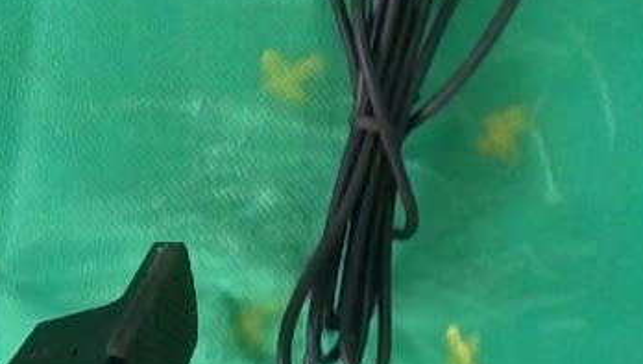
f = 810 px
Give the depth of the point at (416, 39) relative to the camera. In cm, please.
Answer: Approximately 18.7 cm.
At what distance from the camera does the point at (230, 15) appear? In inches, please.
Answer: Looks like 7.2 in.
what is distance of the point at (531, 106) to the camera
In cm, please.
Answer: Roughly 19.9 cm.
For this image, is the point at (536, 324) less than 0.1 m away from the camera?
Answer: No.
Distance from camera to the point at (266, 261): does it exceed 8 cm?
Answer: Yes.
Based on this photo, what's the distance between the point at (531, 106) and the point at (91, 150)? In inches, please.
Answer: Somewhere around 4.1 in.
